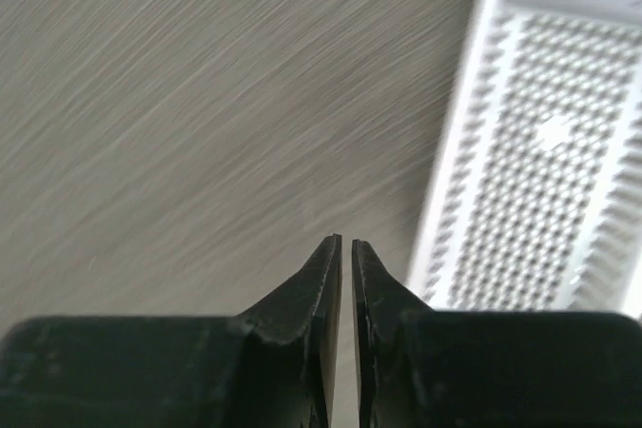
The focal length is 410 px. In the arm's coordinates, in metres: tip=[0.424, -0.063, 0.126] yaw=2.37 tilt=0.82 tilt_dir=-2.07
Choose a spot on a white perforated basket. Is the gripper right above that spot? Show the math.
White perforated basket: at (596, 81)
Going straight down, the gripper lands at: (396, 210)
Offset right in the picture ≈ 0.106 m
Offset up in the picture ≈ 0.074 m
Picture right, in the arm's axes = (cos(yaw), sin(yaw)) = (cos(2.37), sin(2.37)) = (-0.717, 0.697)
Picture up, in the arm's axes = (-sin(yaw), cos(yaw)) = (-0.697, -0.717)
Move = offset right × picture right + offset up × picture up = 0.106 × (-0.717, 0.697) + 0.074 × (-0.697, -0.717) = (-0.128, 0.021) m
Target = tip + move = (0.424, -0.063) + (-0.128, 0.021) = (0.296, -0.042) m
Distance to move = √((-0.128)² + 0.021²) = 0.130 m
Lined up (within 0.02 m)? 0.130 ≥ 0.02, so no
